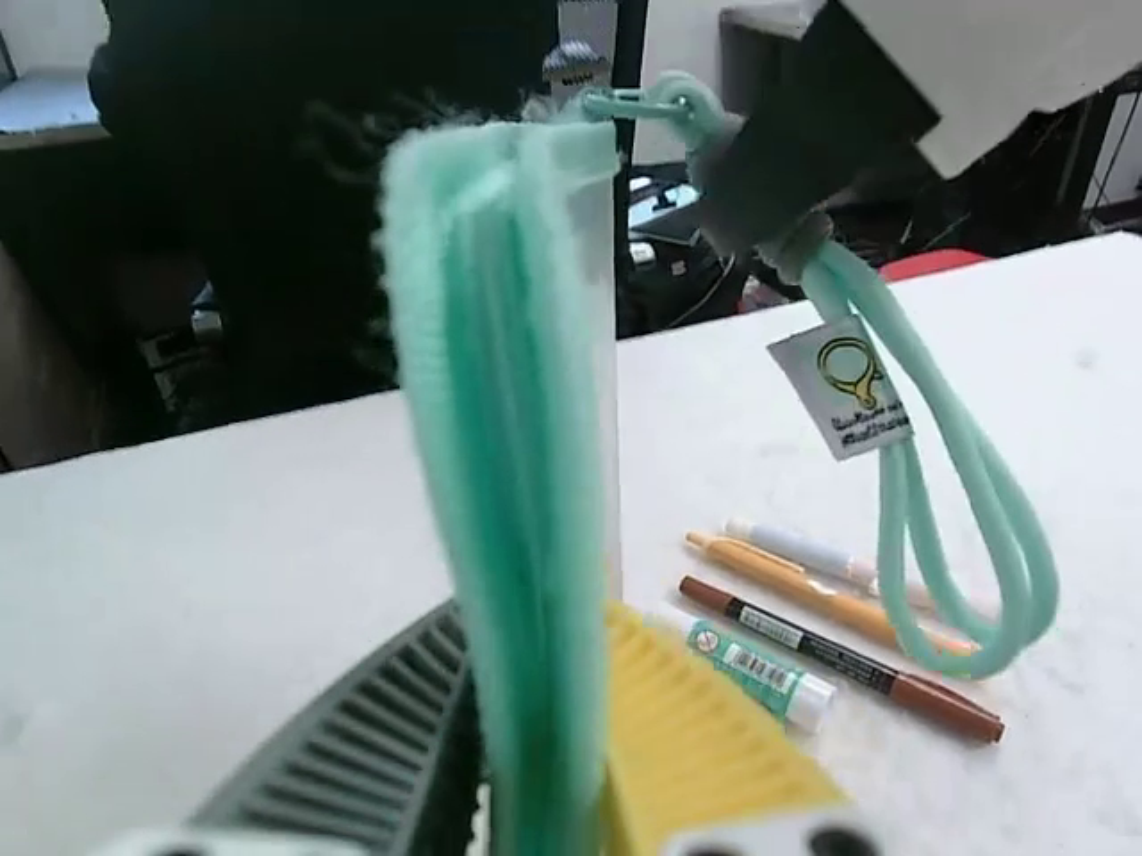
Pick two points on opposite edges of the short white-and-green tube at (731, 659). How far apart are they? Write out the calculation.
Real span ≈ 6.4 cm
Edge pixels: (682, 632), (823, 711)
Apparent span = √((823 − 682)² + (711 − 632)²) = 162 px
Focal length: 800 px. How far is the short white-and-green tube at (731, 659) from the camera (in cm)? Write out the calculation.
Depth = focal length × real span ÷ apparent span = 800 × 6.4 ÷ 162 = 31.6 cm
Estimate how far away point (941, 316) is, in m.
0.59
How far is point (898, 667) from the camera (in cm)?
33.5
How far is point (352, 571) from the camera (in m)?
0.40
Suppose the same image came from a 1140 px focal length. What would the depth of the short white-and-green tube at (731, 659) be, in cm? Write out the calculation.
Depth = focal length × real span ÷ apparent span = 1140 × 6.4 ÷ 162 = 45.0 cm
